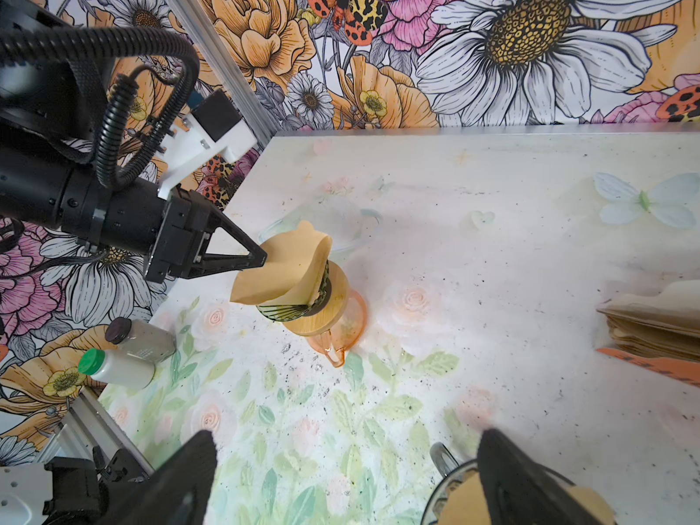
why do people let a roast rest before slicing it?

resting lets the juices settle back into the meat so fewer run out when it's cut.

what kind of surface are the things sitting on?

they're on a white tabletop with a faded pattern of leaves and flowers.

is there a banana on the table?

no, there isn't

At what distance from the camera does the spot at x=142, y=454 appear? A rough figure will do. Reply in plain English.

The estimated depth of the spot at x=142, y=454 from the camera is 19 inches.

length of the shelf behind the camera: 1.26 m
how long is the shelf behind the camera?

the shelf behind the camera is 1.26 m long.

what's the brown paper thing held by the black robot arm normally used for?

filtering coffee

